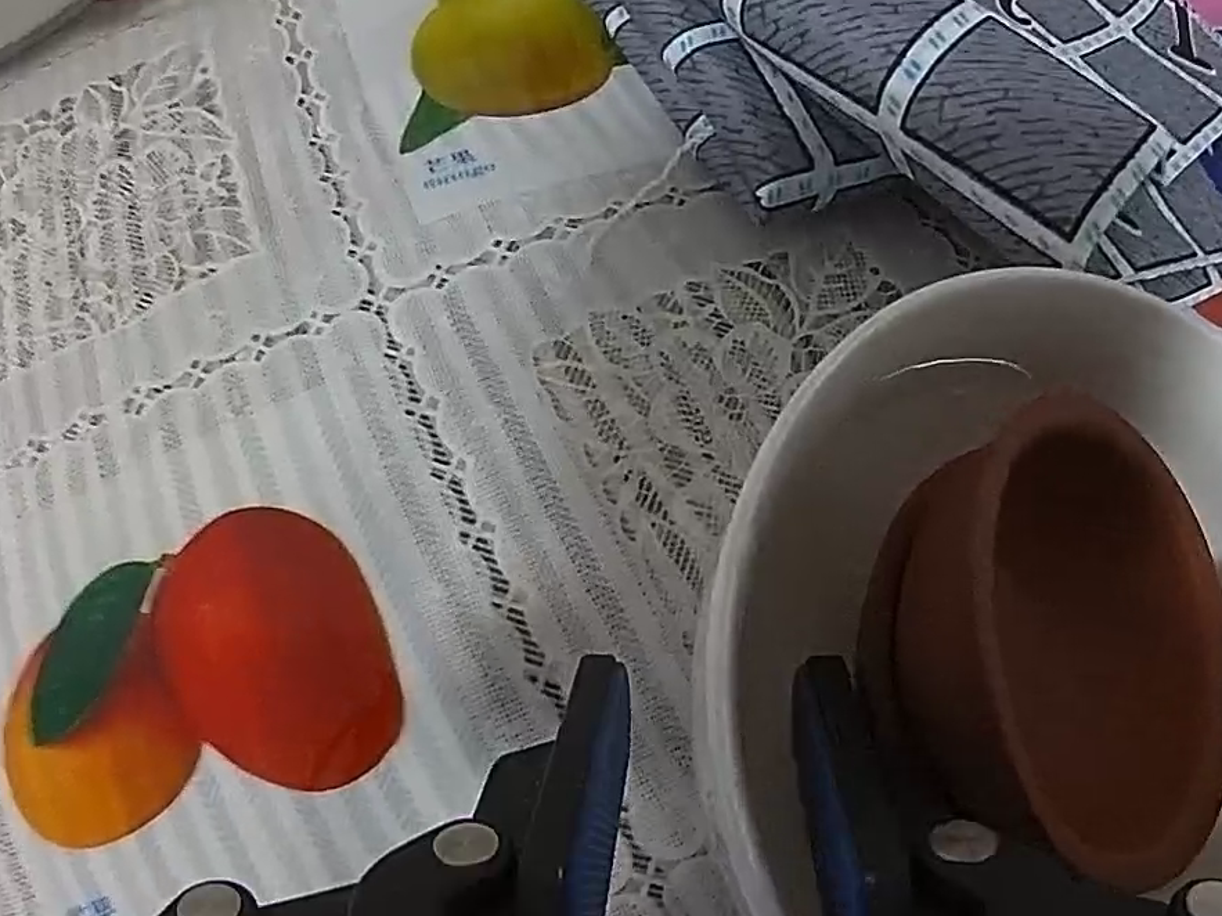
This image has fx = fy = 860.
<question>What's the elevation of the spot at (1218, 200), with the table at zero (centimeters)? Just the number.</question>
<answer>1.8</answer>
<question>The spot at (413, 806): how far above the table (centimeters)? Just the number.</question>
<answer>0.0</answer>
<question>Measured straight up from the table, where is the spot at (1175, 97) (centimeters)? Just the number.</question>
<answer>2.8</answer>
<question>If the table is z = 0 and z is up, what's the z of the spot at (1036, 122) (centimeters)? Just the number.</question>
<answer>6.2</answer>
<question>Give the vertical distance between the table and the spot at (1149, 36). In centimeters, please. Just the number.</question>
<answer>2.8</answer>
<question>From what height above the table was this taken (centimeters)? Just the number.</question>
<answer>14.4</answer>
